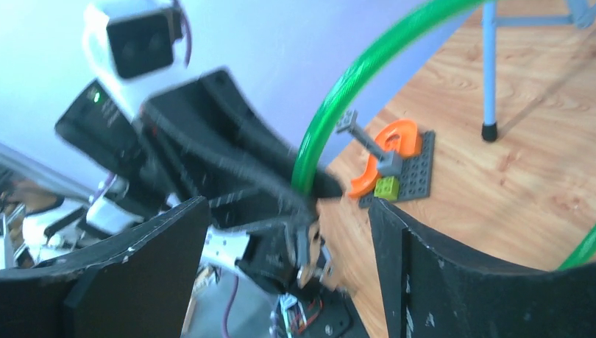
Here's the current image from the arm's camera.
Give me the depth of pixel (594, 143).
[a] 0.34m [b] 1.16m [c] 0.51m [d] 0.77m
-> [a]
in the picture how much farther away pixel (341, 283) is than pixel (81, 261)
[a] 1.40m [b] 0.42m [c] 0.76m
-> [b]
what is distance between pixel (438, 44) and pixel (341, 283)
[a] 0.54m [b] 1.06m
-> [a]
